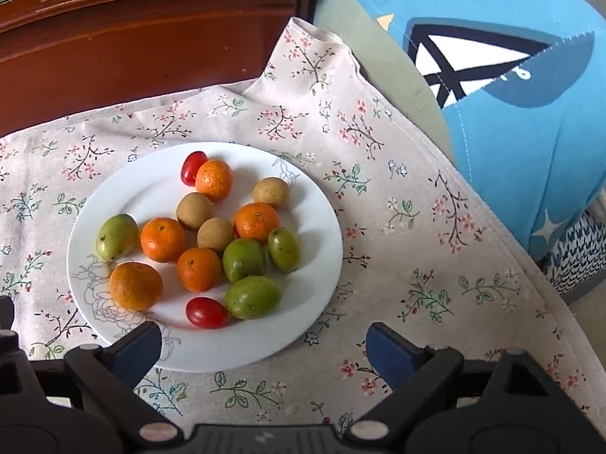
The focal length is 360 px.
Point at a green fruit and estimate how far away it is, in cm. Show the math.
Pixel: (253, 296)
Edge pixels: (228, 310), (276, 284)
Size in pixels = sqrt((276 - 228)^2 + (310 - 284)^2) = 55 px
Real size ≈ 3.4 cm
Depth = focal length * real size / size in pixels = 360 * 3.4 / 55 = 22.3 cm
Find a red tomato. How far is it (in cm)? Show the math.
Pixel: (197, 158)
Edge pixels: (184, 183), (200, 151)
Size in pixels = sqrt((200 - 184)^2 + (183 - 151)^2) = 36 px
Real size ≈ 3.0 cm
Depth = focal length * real size / size in pixels = 360 * 3.0 / 36 = 30.0 cm
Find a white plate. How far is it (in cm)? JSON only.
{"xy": [146, 189], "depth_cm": 29.4}
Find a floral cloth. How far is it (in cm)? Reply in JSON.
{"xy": [430, 265], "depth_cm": 24.2}
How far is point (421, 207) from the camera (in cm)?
25.1
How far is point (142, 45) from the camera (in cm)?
31.1
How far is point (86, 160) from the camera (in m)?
0.32
